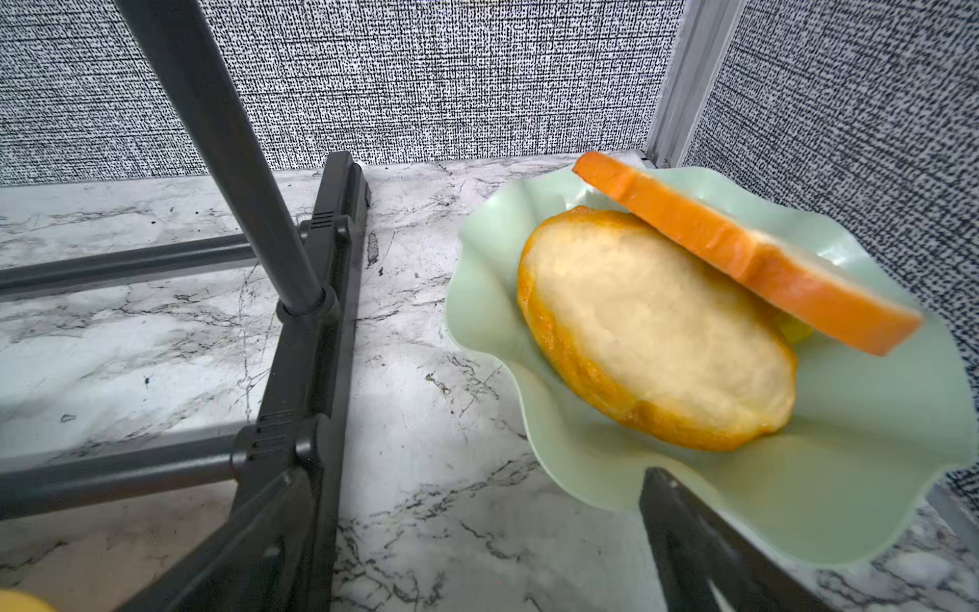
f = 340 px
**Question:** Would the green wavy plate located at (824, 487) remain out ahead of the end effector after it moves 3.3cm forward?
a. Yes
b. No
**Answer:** b. No

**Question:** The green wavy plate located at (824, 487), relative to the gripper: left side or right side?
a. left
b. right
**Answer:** b. right

